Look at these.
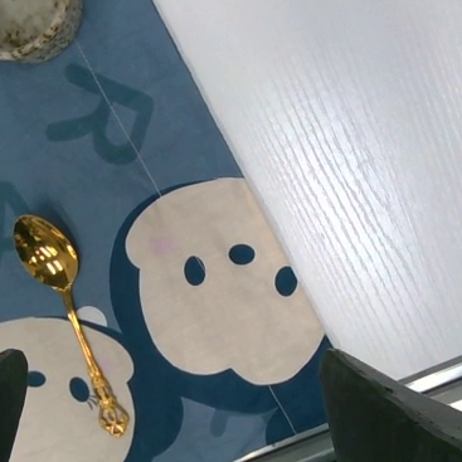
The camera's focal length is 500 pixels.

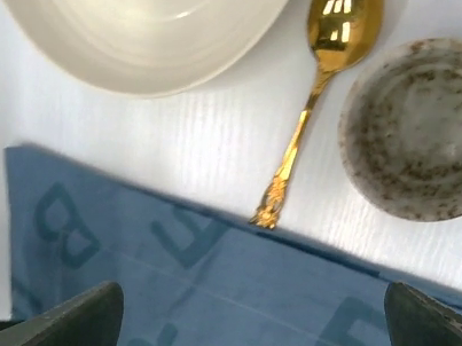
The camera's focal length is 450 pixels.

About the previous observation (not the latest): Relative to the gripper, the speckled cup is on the left.
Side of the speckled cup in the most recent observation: right.
